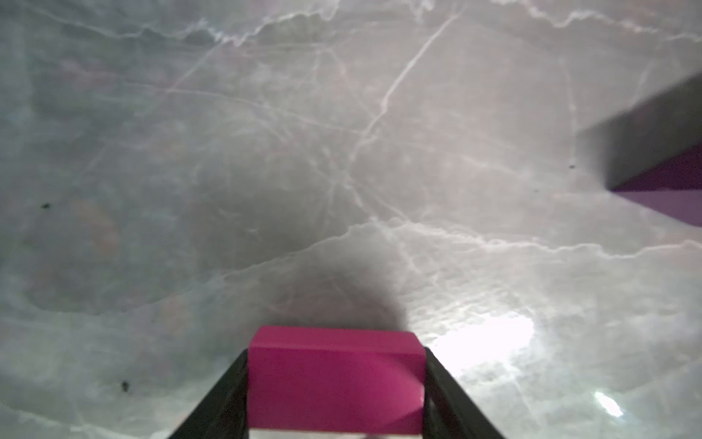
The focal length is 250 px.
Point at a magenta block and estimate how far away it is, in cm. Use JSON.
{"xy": [330, 380], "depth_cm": 7.8}
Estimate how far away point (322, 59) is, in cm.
9.5
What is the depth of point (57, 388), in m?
0.10
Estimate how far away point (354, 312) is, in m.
0.10
